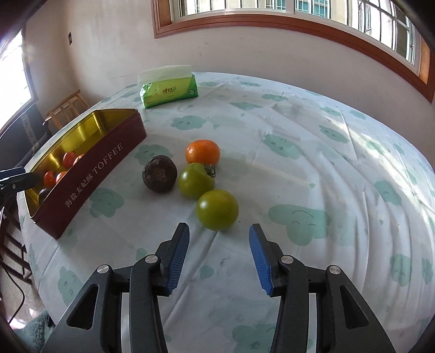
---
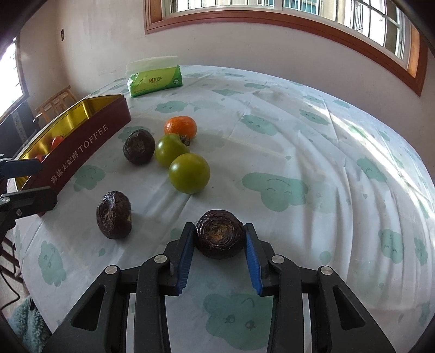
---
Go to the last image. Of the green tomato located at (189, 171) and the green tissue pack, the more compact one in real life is the green tomato.
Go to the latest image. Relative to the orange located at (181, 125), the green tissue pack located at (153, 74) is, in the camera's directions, 11.3 cm to the left, 19.4 cm up and 13.2 cm forward.
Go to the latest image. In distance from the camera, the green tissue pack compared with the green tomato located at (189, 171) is farther.
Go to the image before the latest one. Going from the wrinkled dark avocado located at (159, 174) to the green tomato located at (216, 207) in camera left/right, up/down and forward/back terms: 6.1 cm to the right, 2.9 cm down and 3.9 cm back.
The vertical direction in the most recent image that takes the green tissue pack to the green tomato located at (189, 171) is down.
